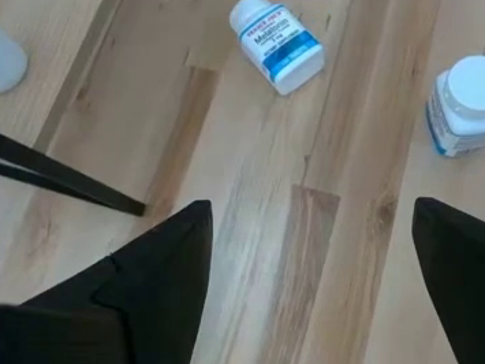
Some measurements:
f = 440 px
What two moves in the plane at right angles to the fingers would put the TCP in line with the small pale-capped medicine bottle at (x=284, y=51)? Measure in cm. Left by 0.1 cm, up by 0.2 cm
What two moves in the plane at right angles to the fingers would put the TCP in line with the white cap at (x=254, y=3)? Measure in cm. Left by 2.6 cm, up by 3.8 cm
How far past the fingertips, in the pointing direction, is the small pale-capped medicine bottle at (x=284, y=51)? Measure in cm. 26.7 cm
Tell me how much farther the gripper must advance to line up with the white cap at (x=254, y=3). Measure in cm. 30.3 cm
